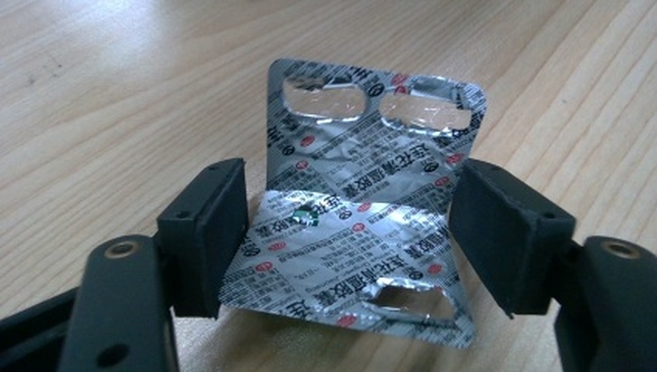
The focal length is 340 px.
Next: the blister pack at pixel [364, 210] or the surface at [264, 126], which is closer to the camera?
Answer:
the blister pack at pixel [364, 210]
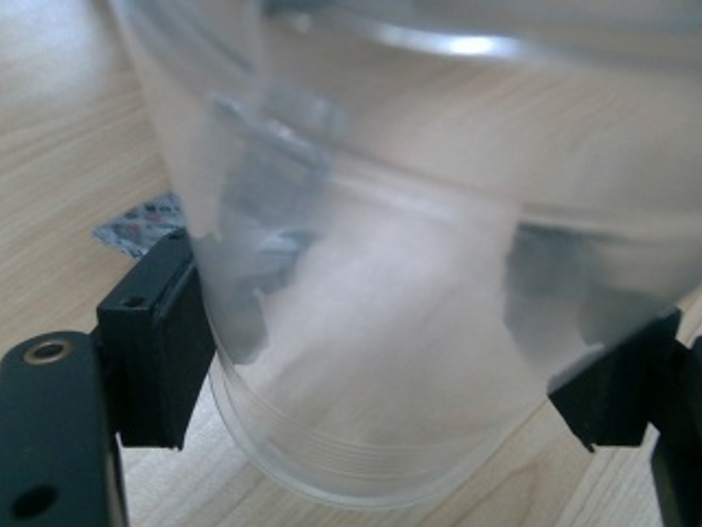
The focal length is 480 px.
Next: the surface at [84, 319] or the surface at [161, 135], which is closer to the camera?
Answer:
the surface at [84, 319]
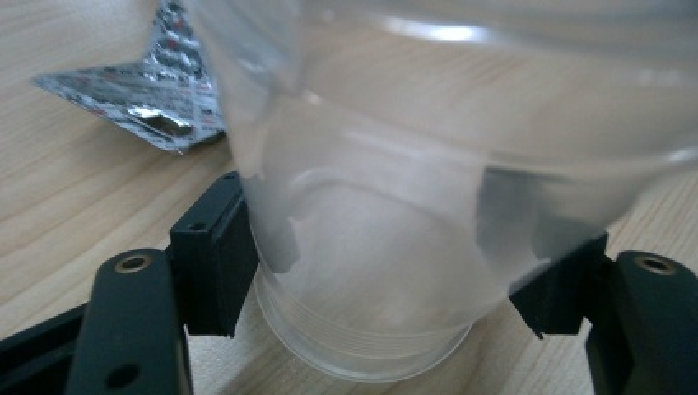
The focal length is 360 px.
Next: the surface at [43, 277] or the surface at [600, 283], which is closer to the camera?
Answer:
the surface at [600, 283]
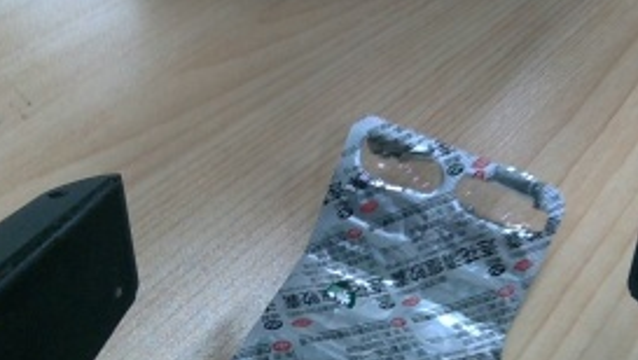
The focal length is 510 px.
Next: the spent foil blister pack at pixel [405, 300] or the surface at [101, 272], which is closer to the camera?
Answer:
the surface at [101, 272]
